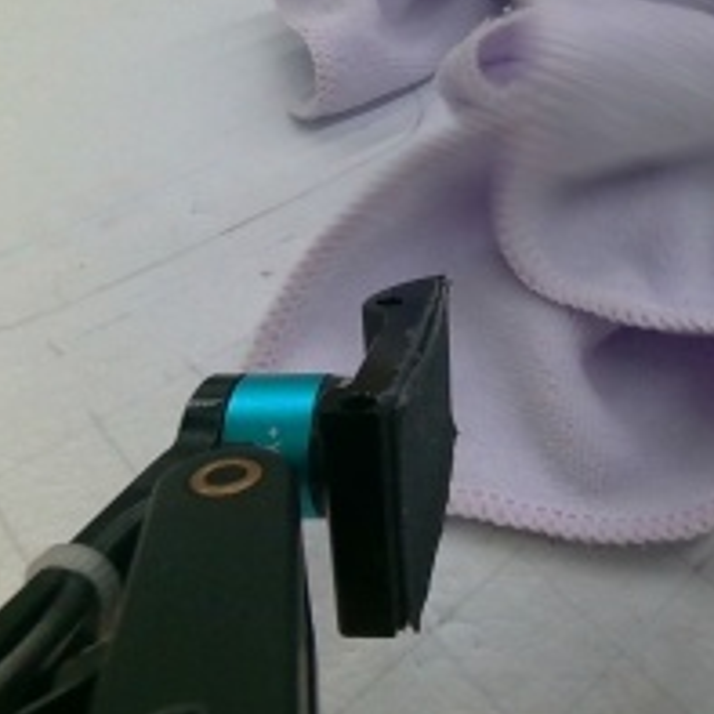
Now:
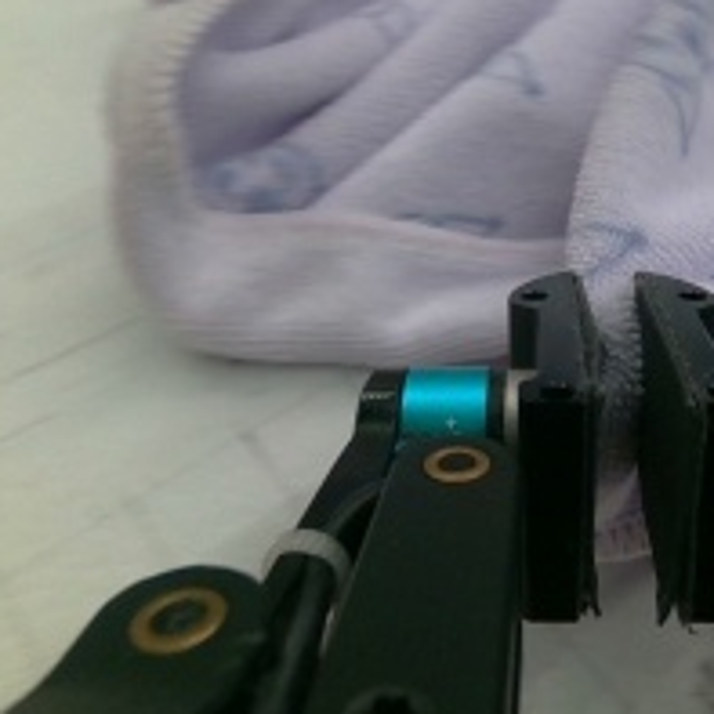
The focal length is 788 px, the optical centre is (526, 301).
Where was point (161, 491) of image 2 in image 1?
[217, 360]
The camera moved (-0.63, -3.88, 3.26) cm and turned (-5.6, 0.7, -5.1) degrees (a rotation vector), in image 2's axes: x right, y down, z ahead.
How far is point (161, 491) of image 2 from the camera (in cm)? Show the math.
In image 1: (217, 360)
Lens distortion: small
Corrected for the turn = (217, 360) rotated by (5.6, -0.7, 5.1) degrees = (205, 255)
Disparity in y = 255 - 491 = -236 px
Pixels from centre = 255 - 301 = -46 px
Depth = (focal length * move down - pixels from centre * move ahead) / disparity = (788 * (-3.88) - (-46) * 3.26) / (-236) = (-3057.44 - (-149.96)) / (-236) = -2907.48 / (-236) = 12.3 cm
